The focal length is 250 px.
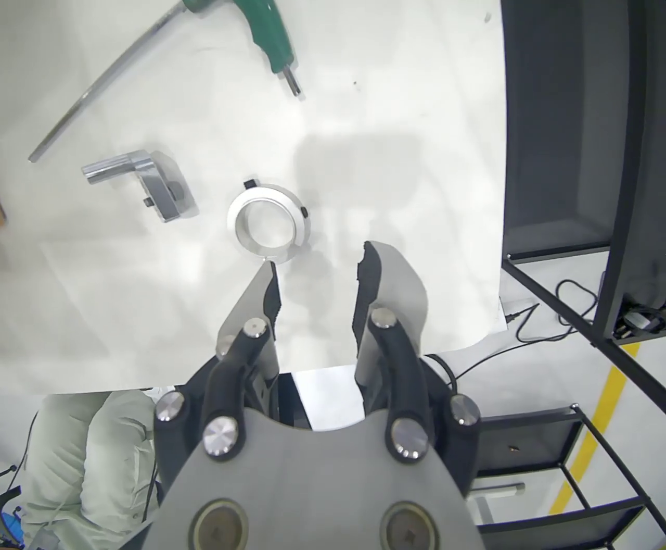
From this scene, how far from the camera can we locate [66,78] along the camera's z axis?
0.427 feet

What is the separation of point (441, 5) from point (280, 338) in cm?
22.5

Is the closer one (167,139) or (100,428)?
(167,139)

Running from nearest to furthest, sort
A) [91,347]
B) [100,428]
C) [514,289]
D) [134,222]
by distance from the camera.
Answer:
[134,222], [91,347], [100,428], [514,289]

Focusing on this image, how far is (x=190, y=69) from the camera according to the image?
125 millimetres

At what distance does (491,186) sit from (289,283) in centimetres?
14.2

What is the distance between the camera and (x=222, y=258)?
6.85 inches

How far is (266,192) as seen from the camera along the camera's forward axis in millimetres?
148

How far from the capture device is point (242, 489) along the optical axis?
4.9 centimetres

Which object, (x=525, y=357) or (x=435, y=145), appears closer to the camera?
(x=435, y=145)

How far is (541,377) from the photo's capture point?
2.954ft

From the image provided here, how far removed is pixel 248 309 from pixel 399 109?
124mm

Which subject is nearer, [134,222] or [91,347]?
[134,222]

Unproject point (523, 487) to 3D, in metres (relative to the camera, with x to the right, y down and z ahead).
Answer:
(1.029, 1.117, 1.100)

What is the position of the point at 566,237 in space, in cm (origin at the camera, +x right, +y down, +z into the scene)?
(64.6, -7.5, 59.7)

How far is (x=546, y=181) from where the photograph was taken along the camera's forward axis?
54.5cm

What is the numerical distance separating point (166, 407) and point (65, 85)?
0.195 meters

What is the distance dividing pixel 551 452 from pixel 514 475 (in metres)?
0.226

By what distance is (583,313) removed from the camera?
2.455 ft

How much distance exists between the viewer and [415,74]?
0.118 meters

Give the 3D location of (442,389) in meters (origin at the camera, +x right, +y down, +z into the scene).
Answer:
(0.037, 0.038, 0.073)

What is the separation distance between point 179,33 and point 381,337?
17.5 cm

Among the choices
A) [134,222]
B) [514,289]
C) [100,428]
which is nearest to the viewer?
[134,222]
